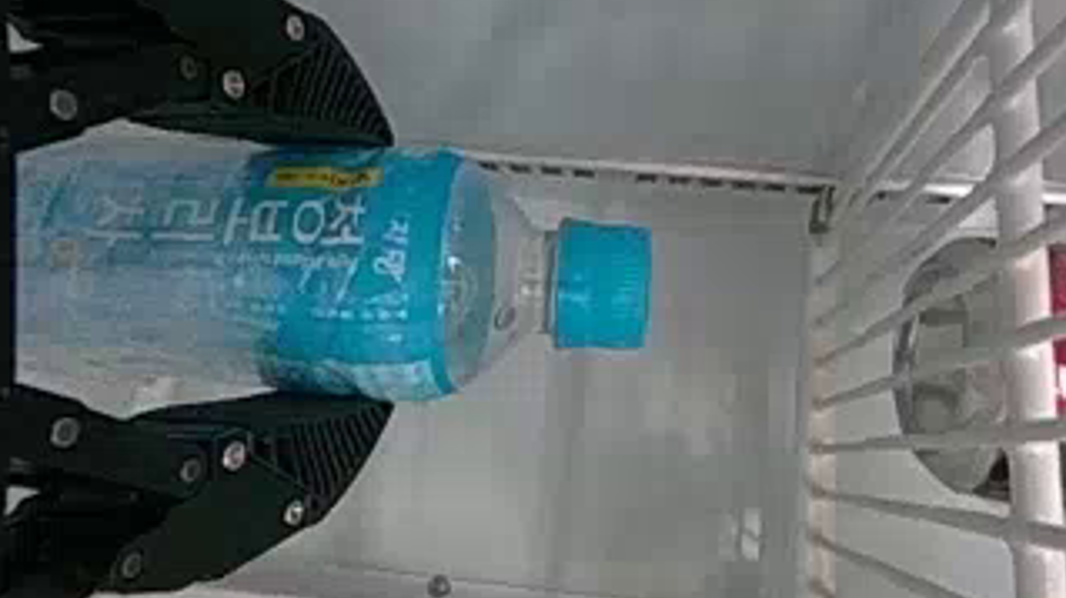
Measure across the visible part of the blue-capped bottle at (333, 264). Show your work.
Physical size ~ 5.3 cm
Edge pixels: (328, 389), (338, 153)
Apparent size = sqrt((338 - 328)**2 + (389 - 153)**2) = 236 px
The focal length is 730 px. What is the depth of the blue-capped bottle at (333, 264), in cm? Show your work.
Depth = focal length * physical size / apparent size = 730 * 5.3 / 236 = 16.4 cm
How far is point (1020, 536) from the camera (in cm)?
12.4
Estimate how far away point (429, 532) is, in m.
0.320
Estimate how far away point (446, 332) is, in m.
0.159
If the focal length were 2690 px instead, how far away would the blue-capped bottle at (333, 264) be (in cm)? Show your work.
Depth = focal length * physical size / apparent size = 2690 * 5.3 / 236 = 60.4 cm
